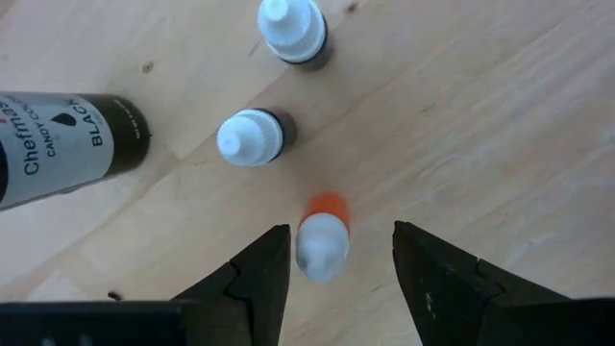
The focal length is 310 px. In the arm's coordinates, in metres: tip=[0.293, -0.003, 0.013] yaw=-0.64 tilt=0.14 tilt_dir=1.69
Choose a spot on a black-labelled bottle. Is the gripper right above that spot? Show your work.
Black-labelled bottle: at (58, 144)
Spot straight below the gripper: (338, 230)
Offset right in the image ≈ -0.082 m
Offset up in the image ≈ 0.033 m
Image right, in the arm's axes = (cos(yaw), sin(yaw)) = (cos(-0.64), sin(-0.64)) = (0.802, -0.597)
Image up, in the arm's axes = (-sin(yaw), cos(yaw)) = (0.597, 0.802)
Move = offset right · image right + offset up · image up = -0.082 · (0.802, -0.597) + 0.033 · (0.597, 0.802) = (-0.046, 0.075) m
Goal = tip + move = (0.293, -0.003) + (-0.046, 0.075) = (0.247, 0.072) m
Distance to move = √((-0.046)² + 0.075²) = 0.088 m
Lined up (within 0.02 m)? 0.088 ≥ 0.02, so no
